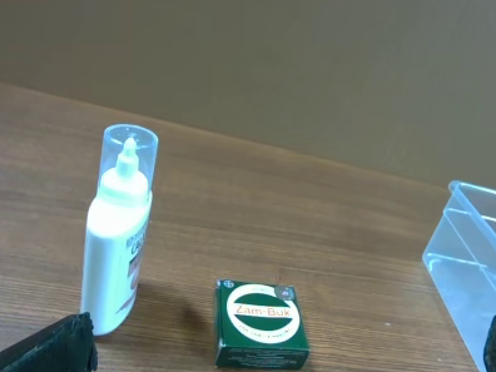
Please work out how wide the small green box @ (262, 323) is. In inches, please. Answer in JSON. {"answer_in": 2.5}
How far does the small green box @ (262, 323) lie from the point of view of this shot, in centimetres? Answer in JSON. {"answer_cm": 28.9}
